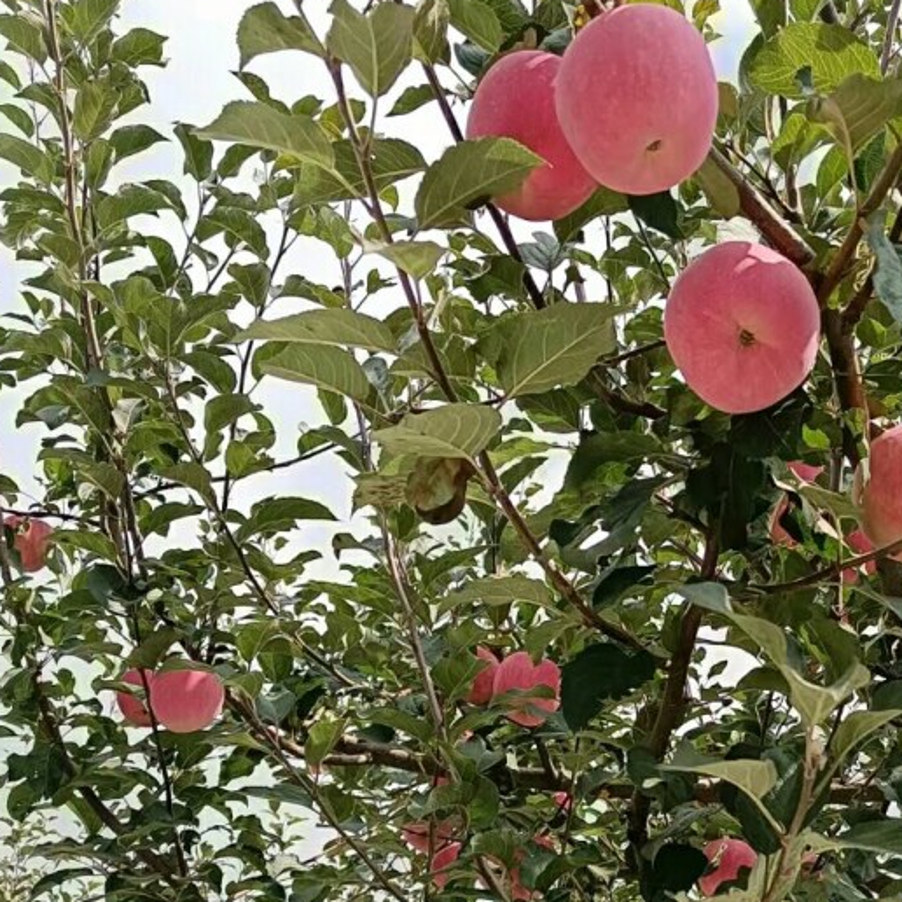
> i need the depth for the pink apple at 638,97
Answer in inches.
33.1 in
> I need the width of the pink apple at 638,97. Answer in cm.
8.0 cm
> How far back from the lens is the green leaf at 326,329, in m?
0.882 m
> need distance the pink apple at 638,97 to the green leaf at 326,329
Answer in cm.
19.6 cm
